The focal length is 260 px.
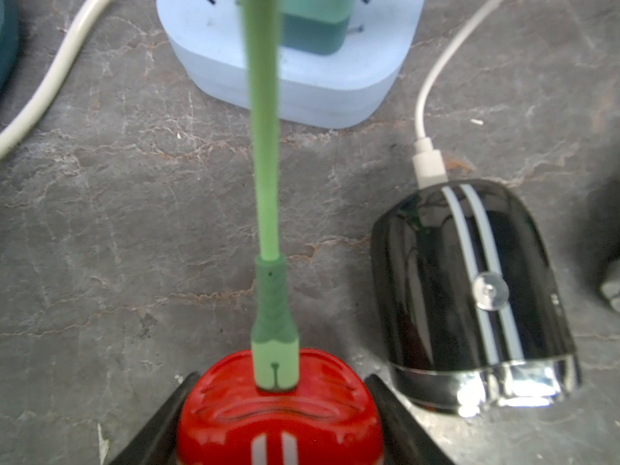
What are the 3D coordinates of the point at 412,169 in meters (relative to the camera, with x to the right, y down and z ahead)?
(0.045, -0.027, 0.122)

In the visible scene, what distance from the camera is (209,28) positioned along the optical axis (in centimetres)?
9.2

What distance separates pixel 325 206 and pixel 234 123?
56mm

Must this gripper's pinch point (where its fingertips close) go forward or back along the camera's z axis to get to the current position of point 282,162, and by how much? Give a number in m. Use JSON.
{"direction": "forward", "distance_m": 0.024}

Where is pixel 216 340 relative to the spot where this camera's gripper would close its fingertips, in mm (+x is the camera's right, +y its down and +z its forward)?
(-30, -9, 12)

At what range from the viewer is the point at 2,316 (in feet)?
0.327

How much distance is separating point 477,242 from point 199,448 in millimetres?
94

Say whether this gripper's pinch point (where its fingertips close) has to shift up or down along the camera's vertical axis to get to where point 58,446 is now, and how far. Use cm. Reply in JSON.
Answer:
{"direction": "down", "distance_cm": 3.2}

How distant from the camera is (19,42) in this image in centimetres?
11.5

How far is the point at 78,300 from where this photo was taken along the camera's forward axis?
0.339 feet

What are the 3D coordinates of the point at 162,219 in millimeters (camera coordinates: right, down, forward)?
(-67, -5, 110)

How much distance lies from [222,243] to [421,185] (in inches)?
3.32

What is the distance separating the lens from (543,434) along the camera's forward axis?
113 millimetres

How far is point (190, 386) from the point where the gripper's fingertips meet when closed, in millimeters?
33

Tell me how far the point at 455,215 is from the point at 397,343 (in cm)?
4.3

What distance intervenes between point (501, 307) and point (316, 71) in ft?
0.303

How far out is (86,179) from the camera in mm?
110

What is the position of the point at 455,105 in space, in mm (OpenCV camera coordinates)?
(66, -54, 127)

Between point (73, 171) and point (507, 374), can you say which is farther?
point (73, 171)

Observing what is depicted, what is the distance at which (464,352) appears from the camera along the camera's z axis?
0.082 m

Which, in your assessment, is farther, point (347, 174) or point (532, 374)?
point (347, 174)

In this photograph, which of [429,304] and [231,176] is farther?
[231,176]

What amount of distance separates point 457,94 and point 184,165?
0.423 ft

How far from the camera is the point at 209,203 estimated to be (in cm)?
11.3

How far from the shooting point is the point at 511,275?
8.7cm
